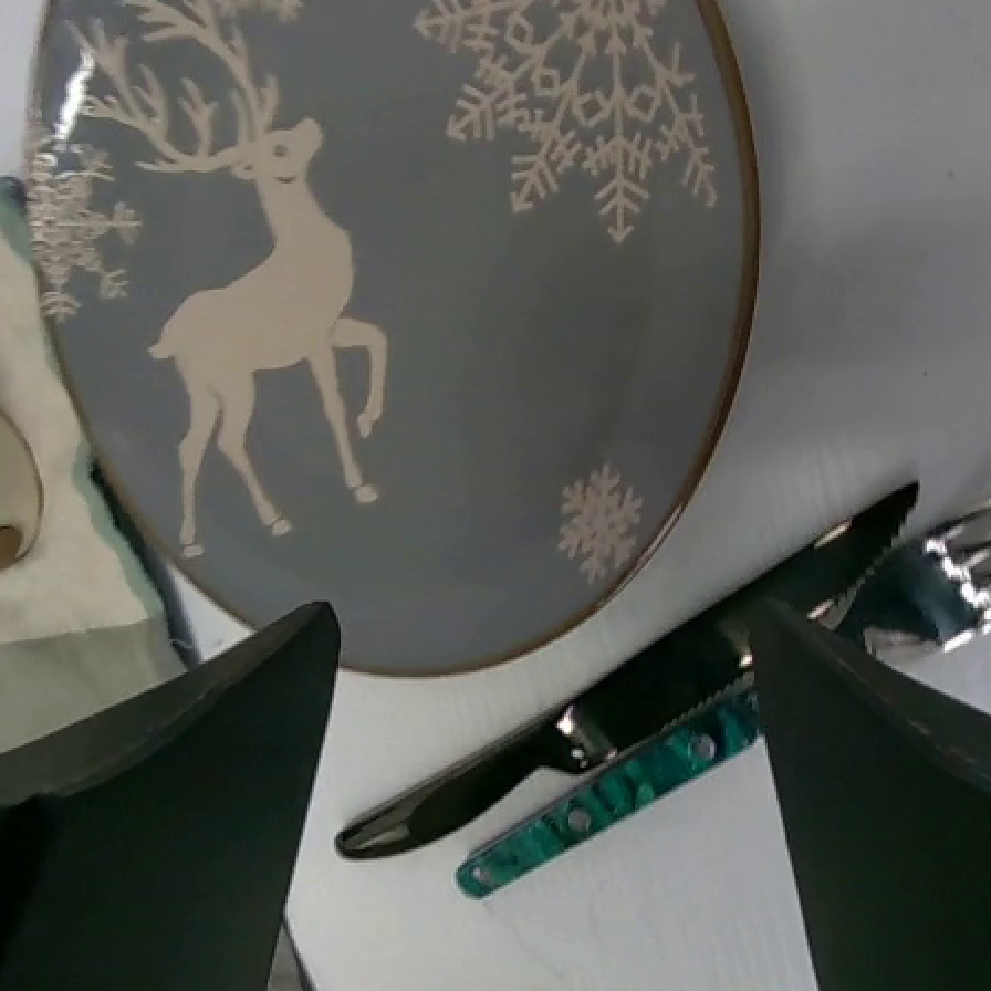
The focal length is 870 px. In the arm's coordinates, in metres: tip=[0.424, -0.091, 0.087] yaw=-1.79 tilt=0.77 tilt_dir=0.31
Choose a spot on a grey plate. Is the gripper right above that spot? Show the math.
Grey plate: pixel (397, 253)
Where the gripper would land: (634, 560)
Offset right in the image ≈ -0.068 m
Offset up in the image ≈ 0.067 m
Image right, in the arm's axes = (cos(yaw), sin(yaw)) = (cos(-1.79), sin(-1.79)) = (-0.217, -0.976)
Image up, in the arm's axes = (-sin(yaw), cos(yaw)) = (0.976, -0.217)
Move = offset right × image right + offset up × image up = -0.068 × (-0.217, -0.976) + 0.067 × (0.976, -0.217) = (0.080, 0.052) m
New position = tip + move = (0.424, -0.091) + (0.080, 0.052) = (0.504, -0.039) m
Length of the move = √(0.080² + 0.052²) = 0.095 m
Lined up (within 0.02 m)? 0.095 ≥ 0.02, so no
